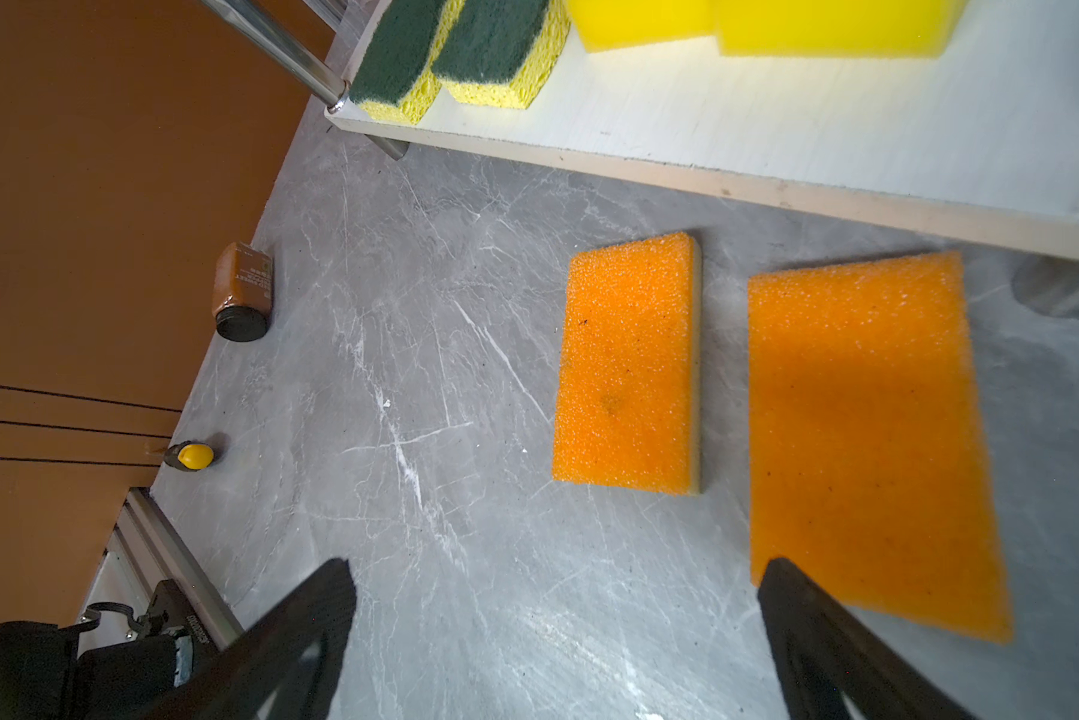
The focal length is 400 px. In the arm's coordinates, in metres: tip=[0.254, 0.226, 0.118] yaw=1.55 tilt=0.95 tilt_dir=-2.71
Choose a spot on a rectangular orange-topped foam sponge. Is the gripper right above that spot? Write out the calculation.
Rectangular orange-topped foam sponge: pixel (869, 453)
Spot straight below the gripper: (682, 544)
Error right in the image ~ 0.073 m
Error up in the image ~ 0.031 m
Image right, in the arm's axes = (cos(yaw), sin(yaw)) = (cos(1.55), sin(1.55)) = (0.021, 1.000)
Image up, in the arm's axes = (-sin(yaw), cos(yaw)) = (-1.000, 0.021)
Move = error right * image right + error up * image up = 0.073 * (0.021, 1.000) + 0.031 * (-1.000, 0.021) = (-0.029, 0.074) m
New position = tip + move = (0.254, 0.226) + (-0.029, 0.074) = (0.225, 0.300) m
Distance to move = sqrt((-0.029)**2 + 0.074**2) = 0.079 m
Lined up (within 0.02 m)? 0.079 >= 0.02, so no
